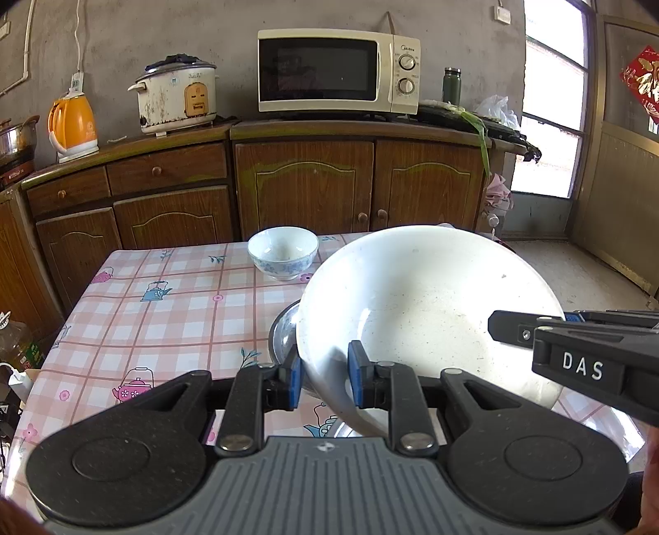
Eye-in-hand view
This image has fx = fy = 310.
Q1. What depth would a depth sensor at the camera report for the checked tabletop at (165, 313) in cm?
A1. Its depth is about 47.5 cm.

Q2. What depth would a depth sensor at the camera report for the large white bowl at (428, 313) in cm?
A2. Its depth is about 19.1 cm.

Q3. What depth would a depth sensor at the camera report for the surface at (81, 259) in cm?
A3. Its depth is about 77.4 cm.

